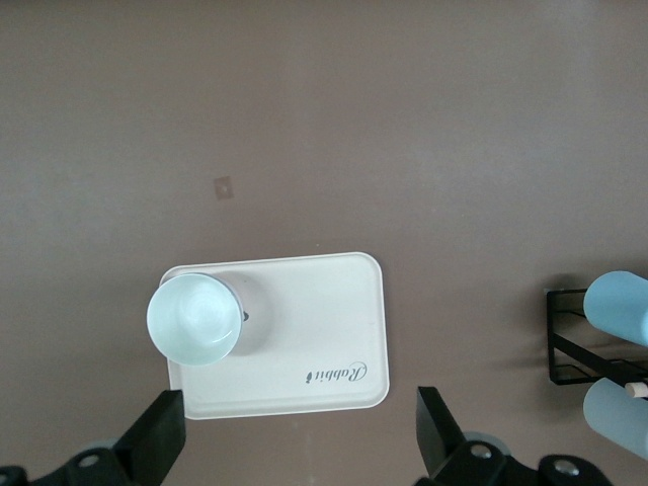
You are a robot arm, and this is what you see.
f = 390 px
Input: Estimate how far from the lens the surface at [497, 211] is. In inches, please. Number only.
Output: 21.1
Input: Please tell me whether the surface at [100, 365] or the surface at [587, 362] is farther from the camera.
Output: surface at [100, 365]
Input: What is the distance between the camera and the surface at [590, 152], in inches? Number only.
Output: 20.7
